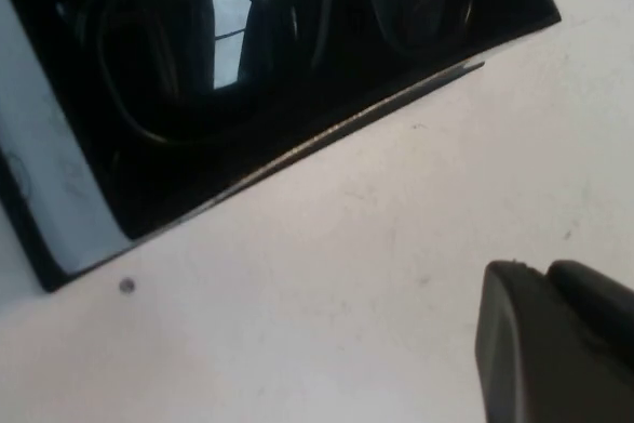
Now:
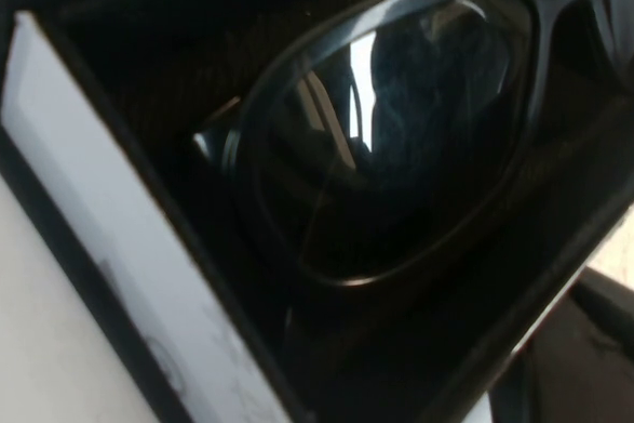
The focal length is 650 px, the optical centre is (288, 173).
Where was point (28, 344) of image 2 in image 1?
out of view
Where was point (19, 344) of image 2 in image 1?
out of view
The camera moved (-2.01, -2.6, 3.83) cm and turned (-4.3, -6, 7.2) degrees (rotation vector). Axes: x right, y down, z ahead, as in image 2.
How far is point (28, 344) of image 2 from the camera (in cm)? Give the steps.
In image 1: out of view, so can't triangulate
Depth by eye ~ 12.1 cm
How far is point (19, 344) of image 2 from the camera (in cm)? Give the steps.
In image 1: out of view, so can't triangulate
Depth by eye ~ 12.0 cm
